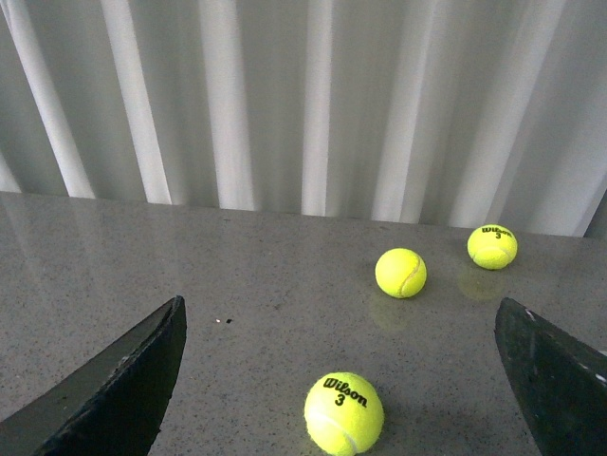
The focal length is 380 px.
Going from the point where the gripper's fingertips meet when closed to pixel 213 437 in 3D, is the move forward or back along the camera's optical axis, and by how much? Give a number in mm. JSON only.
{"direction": "forward", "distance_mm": 236}

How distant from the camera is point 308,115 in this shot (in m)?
0.607

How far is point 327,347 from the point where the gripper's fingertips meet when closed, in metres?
0.349

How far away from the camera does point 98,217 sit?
0.667 meters

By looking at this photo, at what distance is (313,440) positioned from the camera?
0.339 m

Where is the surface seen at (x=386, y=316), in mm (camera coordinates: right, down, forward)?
(106, 105, 481)

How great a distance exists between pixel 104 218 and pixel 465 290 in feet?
1.971

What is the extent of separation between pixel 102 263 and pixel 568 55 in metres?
0.730

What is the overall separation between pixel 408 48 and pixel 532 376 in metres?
0.550

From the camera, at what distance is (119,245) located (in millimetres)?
595

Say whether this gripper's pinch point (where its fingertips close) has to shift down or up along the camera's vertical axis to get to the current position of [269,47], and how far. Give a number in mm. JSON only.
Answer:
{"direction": "up", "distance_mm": 300}

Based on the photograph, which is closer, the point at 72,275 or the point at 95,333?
the point at 95,333

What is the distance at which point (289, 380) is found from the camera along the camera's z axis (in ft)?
1.287

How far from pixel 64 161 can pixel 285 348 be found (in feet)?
1.893

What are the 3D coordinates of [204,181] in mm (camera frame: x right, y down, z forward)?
(-189, -99, 724)

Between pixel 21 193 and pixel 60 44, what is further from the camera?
pixel 21 193

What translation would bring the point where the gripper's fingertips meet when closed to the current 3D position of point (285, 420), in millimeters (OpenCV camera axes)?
(-26, 154, 252)

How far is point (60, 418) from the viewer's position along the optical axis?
60mm

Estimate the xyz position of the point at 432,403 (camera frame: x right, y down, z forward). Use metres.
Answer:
(0.129, 0.170, 0.377)

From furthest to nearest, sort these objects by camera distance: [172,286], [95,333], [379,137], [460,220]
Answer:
[460,220] → [379,137] → [172,286] → [95,333]

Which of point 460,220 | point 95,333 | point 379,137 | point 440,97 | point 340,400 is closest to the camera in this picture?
point 340,400

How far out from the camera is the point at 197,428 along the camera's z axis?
0.344 metres

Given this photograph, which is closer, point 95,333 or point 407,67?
point 95,333

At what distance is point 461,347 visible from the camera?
0.441m

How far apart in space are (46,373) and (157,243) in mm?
249

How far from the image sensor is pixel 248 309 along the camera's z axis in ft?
1.578

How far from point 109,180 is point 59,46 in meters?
0.244
